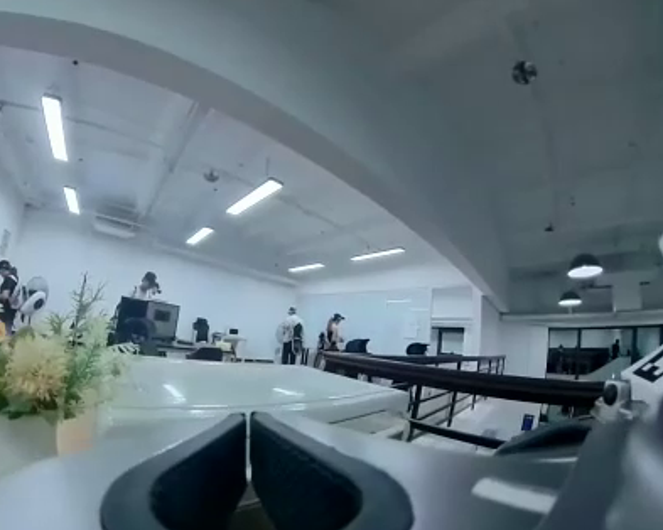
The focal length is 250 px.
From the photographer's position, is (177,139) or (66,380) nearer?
(66,380)

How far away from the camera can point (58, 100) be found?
48.23 inches

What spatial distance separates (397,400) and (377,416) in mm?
52

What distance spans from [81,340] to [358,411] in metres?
0.320

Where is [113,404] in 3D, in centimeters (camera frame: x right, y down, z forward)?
(-15.4, 10.4, 12.3)

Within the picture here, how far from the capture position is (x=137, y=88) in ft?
6.277

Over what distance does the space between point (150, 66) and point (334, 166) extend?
1.197 meters

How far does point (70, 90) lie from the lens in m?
1.529

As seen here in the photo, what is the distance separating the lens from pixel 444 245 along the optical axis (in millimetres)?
3001

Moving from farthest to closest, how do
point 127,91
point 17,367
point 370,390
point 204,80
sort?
point 127,91
point 204,80
point 370,390
point 17,367

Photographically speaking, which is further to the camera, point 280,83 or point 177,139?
point 177,139

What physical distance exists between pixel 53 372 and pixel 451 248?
3394 mm

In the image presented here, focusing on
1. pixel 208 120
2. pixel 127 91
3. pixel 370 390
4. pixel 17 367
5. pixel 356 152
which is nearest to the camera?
pixel 17 367

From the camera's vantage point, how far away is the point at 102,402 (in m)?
0.122

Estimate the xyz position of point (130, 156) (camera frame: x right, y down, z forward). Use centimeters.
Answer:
(-280.1, -173.4, 284.1)

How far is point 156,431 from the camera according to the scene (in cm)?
12.1

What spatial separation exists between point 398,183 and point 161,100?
2613mm

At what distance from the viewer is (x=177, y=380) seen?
23.7 centimetres

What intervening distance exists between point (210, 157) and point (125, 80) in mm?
1573

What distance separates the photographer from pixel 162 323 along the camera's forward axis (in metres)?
2.446

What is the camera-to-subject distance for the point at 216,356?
7.513ft

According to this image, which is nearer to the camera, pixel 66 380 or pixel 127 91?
pixel 66 380

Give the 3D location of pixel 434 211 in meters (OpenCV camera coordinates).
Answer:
(0.994, -0.508, 2.510)
